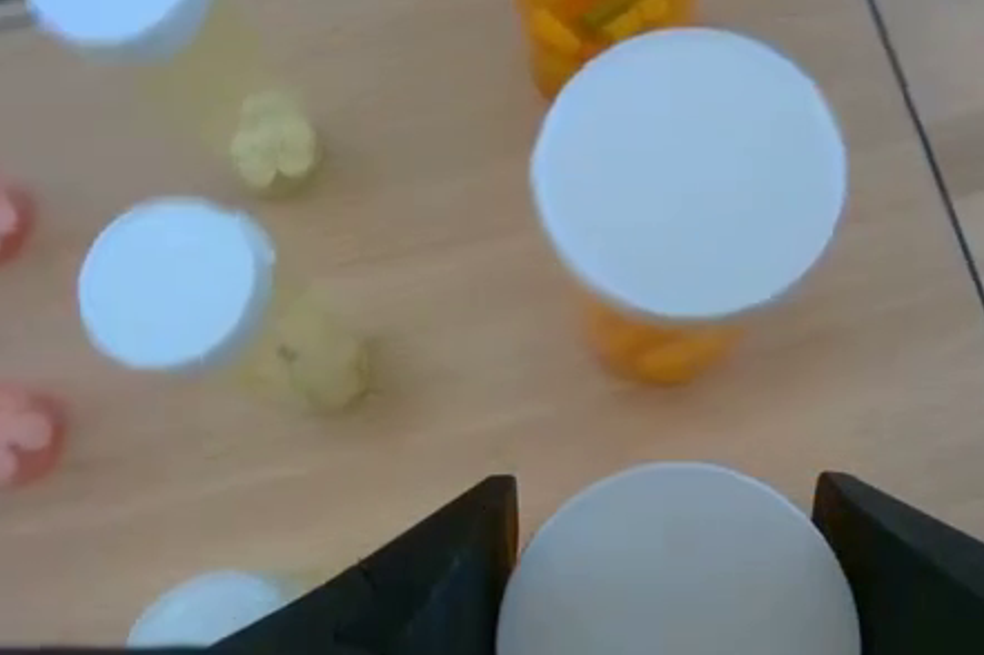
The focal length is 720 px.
(1) Would the white cap located at [689, 152] go between two walls 10 centimeters apart?
(A) Yes
(B) No
Solution: A
(2) How far away from the viewer does the white cap located at [689, 152] sit?
(A) 55 centimeters
(B) 25 centimeters
(C) 11 centimeters
Solution: C
